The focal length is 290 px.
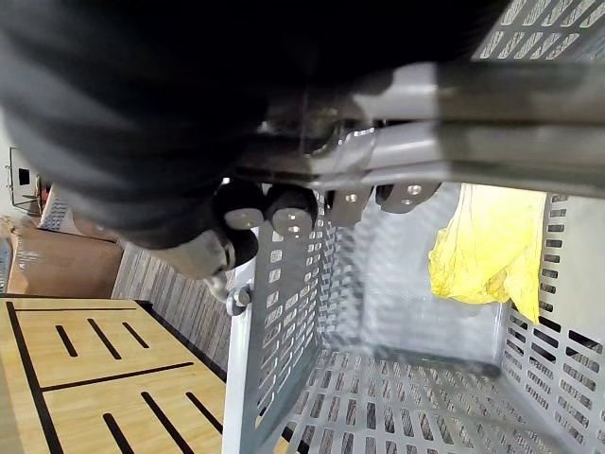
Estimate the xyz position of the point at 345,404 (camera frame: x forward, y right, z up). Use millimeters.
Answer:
(250, 43, -145)

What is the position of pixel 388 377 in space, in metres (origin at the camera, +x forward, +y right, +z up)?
(0.283, 0.091, -0.138)

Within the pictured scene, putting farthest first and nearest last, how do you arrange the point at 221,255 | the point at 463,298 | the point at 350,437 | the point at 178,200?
the point at 463,298
the point at 350,437
the point at 221,255
the point at 178,200

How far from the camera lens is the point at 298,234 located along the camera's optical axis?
0.100m

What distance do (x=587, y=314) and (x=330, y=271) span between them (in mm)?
221

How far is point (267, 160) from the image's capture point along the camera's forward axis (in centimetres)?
7.6

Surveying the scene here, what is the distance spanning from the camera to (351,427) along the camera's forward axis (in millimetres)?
226

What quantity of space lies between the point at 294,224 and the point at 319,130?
0.111 feet

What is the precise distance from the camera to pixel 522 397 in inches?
9.82

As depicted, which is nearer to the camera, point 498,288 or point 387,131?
point 387,131

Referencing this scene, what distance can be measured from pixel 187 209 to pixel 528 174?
7.5 cm

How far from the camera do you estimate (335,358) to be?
310 millimetres

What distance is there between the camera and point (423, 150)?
0.207ft

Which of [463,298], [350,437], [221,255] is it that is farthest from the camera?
[463,298]

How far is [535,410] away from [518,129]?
292 mm

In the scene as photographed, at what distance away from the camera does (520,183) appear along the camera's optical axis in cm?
6.3

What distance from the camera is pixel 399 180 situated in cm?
7.2

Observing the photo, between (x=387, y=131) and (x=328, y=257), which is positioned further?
(x=328, y=257)

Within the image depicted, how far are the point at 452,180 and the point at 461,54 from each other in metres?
0.026

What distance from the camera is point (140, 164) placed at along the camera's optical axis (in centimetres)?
5.3

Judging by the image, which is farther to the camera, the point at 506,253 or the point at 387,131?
the point at 506,253

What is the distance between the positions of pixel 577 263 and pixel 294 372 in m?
0.239

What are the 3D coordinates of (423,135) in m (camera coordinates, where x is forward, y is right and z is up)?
(0.062, 0.027, 0.022)
